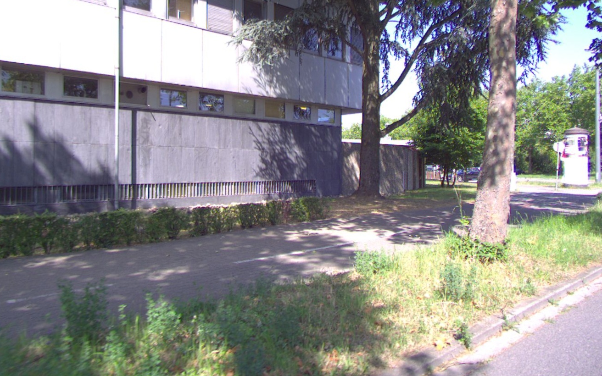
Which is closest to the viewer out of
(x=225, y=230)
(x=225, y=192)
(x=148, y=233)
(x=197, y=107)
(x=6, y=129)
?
(x=148, y=233)

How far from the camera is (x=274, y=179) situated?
17501mm

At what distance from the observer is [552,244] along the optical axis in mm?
7888

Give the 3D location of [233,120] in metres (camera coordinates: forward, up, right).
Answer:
(15.91, 2.29, -2.39)

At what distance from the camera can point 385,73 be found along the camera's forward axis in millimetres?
13829

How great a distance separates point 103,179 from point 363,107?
377 inches

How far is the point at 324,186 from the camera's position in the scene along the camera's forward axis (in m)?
19.5

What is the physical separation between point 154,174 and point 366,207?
6660 millimetres

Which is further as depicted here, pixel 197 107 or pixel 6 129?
pixel 197 107

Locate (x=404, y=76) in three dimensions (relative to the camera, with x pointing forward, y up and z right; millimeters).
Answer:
(16635, 3839, 3680)

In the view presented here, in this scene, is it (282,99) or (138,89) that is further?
(282,99)

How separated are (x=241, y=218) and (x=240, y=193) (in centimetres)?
651

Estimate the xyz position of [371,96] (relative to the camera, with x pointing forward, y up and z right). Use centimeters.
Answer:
(1693, 324, 257)

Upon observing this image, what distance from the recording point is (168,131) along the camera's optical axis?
1405cm

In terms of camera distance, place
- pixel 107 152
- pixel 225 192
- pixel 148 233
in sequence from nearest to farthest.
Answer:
pixel 148 233 → pixel 107 152 → pixel 225 192

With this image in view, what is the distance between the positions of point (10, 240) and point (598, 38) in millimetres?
17719

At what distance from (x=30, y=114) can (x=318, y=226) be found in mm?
7957

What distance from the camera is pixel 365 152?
1715 centimetres

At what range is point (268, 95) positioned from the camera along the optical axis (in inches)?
645

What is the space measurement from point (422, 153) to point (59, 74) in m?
23.4

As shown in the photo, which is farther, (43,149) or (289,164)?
(289,164)

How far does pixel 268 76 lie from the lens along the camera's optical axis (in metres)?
16.4

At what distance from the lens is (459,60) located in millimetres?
17357
